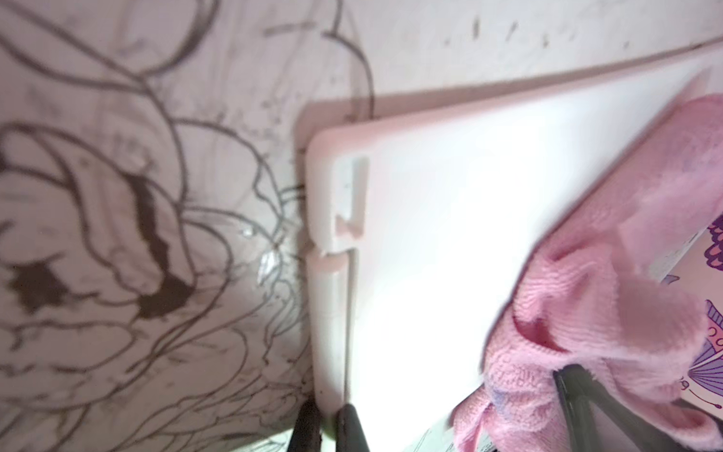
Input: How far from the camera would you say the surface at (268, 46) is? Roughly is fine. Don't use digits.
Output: four centimetres
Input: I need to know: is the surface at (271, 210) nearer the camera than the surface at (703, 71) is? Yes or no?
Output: yes
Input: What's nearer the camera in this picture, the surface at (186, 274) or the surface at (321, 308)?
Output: the surface at (186, 274)
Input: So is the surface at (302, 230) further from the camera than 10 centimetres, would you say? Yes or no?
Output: no
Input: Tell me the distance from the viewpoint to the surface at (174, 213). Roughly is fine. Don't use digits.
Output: four centimetres
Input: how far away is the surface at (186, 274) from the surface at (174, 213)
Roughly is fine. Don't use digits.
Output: one centimetre
